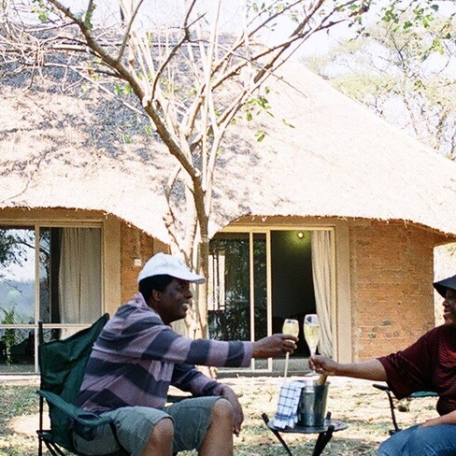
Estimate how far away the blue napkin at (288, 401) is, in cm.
330.3
